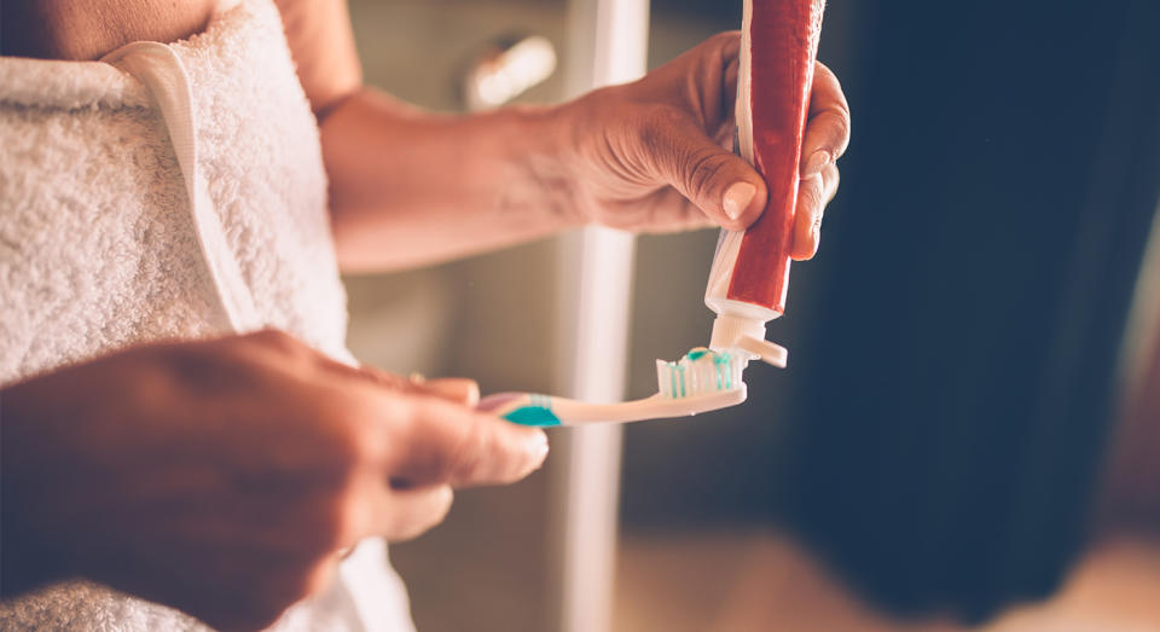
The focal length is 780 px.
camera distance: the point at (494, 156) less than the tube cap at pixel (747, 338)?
No
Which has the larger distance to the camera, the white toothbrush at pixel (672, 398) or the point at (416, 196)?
Farther: the point at (416, 196)
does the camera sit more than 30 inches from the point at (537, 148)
No
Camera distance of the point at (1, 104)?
Around 22.9 centimetres.
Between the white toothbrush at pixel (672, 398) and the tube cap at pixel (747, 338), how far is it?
About 3.5 centimetres apart.
